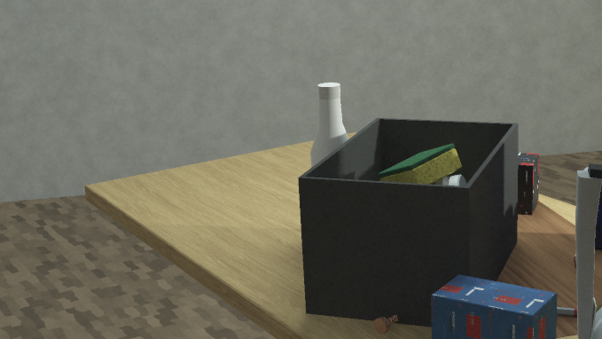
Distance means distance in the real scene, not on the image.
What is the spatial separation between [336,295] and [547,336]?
0.263 meters

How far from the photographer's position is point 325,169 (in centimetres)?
123.4

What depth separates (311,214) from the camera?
3.849ft

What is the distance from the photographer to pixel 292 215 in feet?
5.164

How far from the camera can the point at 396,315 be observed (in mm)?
1162

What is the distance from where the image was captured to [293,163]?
185.8 cm

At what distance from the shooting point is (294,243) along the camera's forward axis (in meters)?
1.450

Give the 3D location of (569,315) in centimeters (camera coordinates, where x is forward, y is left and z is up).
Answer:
(115.6, -31.0, -16.8)

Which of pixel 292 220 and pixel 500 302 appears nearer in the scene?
pixel 500 302

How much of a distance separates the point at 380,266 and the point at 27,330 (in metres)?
1.863

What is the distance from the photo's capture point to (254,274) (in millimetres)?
1344

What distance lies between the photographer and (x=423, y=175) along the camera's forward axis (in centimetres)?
122.8

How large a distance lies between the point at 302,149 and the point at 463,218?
0.870 m

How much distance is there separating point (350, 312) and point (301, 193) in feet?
0.504

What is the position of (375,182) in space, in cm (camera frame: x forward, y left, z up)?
(113.3, -8.3, -1.4)
